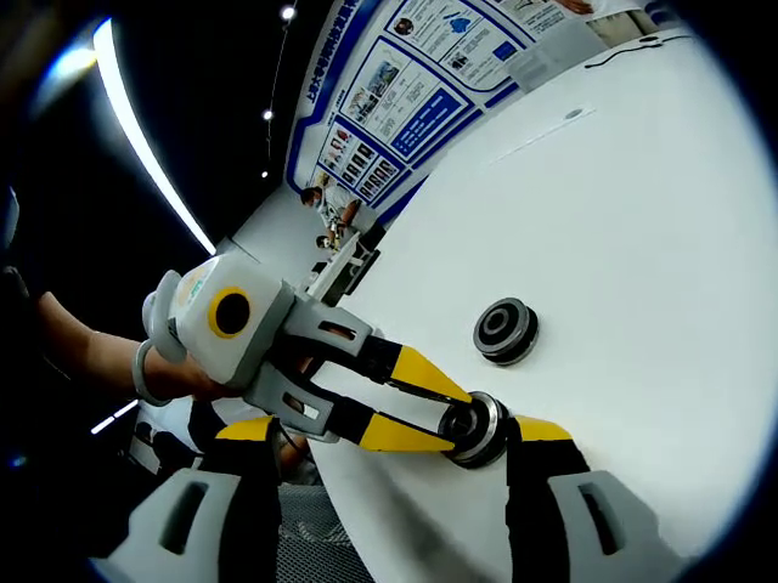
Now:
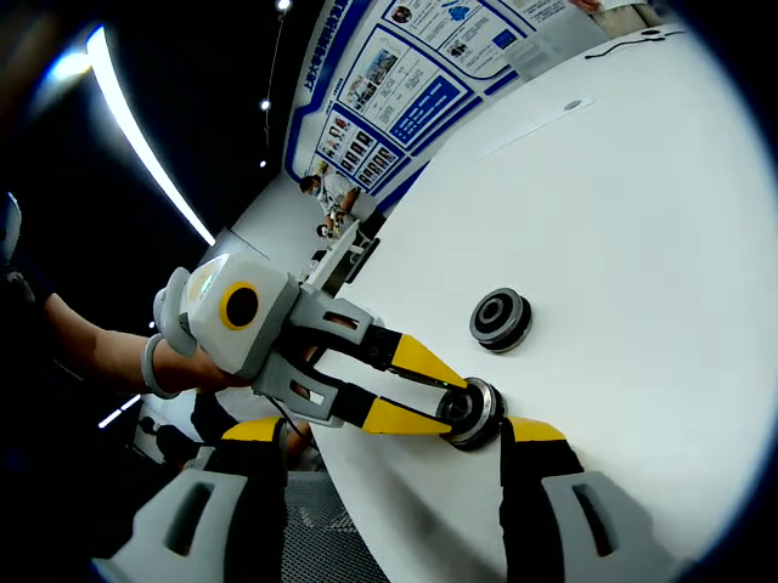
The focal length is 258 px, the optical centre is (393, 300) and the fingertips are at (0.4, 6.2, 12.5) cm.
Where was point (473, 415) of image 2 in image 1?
[478, 431]
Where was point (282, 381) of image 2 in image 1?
[275, 394]
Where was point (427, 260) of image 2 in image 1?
[428, 271]
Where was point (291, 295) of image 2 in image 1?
[285, 303]
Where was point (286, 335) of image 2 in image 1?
[279, 345]
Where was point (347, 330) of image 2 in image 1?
[343, 341]
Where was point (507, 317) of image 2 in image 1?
[513, 328]
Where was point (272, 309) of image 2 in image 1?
[265, 316]
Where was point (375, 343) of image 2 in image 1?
[373, 355]
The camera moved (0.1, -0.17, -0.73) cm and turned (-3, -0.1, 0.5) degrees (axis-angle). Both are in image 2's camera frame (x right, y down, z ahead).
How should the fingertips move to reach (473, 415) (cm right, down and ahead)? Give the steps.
In image 1: (478, 431)
Lens distortion: too large to triangulate
Depth by eye ≈ 12.4 cm
Right of the camera ≈ 4.3 cm
Down from the camera ≈ 6.2 cm
From the fingertips = (right, down, depth) - fingertips = (4.3, 6.2, 12.4) - (0.4, 6.2, 12.5) = (3.9, 0.0, -0.1) cm
Would the fingertips close on that exact spot? maybe
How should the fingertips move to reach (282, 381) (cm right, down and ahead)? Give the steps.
In image 1: (275, 394)
Lens distortion: too large to triangulate
Depth by eye ≈ 14.9 cm
Right of the camera ≈ -7.1 cm
Down from the camera ≈ 5.3 cm
From the fingertips = (right, down, depth) - fingertips = (-7.1, 5.3, 14.9) - (0.4, 6.2, 12.5) = (-7.5, -0.9, 2.4) cm
Would the fingertips close on that exact spot? no
